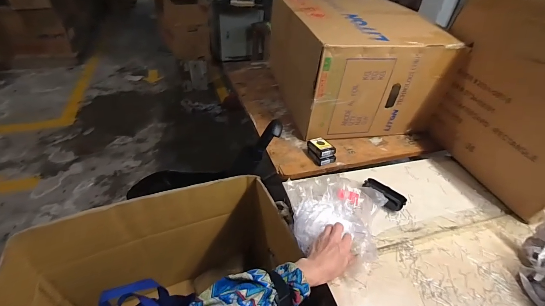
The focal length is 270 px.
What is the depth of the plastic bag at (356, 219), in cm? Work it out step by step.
Endpoints: (289, 201), (386, 201)
Actual size ≈ 22.1 cm
Size in pixels = 386 - 289 = 97 px
Distance = focal length × actual size / size in pixels = 270 × 22.1 / 97 = 61.5 cm
